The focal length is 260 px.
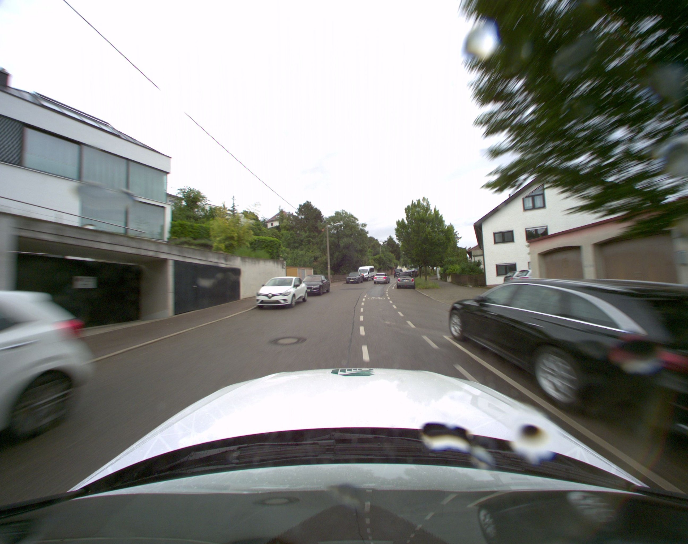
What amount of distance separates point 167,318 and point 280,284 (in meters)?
5.25

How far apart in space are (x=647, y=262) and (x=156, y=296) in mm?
17452

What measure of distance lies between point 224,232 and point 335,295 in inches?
366

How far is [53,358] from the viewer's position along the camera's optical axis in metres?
2.65

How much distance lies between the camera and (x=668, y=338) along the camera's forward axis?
86.1 inches

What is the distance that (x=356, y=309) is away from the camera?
11.6 meters

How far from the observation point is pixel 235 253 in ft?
61.3

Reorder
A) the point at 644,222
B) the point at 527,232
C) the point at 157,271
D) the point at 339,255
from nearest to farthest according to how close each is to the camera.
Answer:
the point at 644,222, the point at 157,271, the point at 527,232, the point at 339,255

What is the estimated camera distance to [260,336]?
263 inches

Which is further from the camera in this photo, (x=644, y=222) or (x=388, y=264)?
(x=388, y=264)

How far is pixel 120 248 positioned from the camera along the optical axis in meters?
8.18

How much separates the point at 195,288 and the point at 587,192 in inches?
525

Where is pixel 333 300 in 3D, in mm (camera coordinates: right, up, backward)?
(-936, -1782, -15518)

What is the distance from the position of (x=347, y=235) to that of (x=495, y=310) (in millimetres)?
43178

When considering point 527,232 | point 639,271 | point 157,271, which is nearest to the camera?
point 639,271

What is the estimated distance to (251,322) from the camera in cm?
880

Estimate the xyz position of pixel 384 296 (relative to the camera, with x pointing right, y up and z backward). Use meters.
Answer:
(2.45, -1.76, -17.59)

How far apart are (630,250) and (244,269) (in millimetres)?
17838

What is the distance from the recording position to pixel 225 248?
18674 mm

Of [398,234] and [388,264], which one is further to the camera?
[388,264]

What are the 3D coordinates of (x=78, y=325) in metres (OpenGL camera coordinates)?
(-3.06, -0.62, -2.91)

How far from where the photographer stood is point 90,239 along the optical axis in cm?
725

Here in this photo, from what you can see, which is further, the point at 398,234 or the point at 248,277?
the point at 398,234
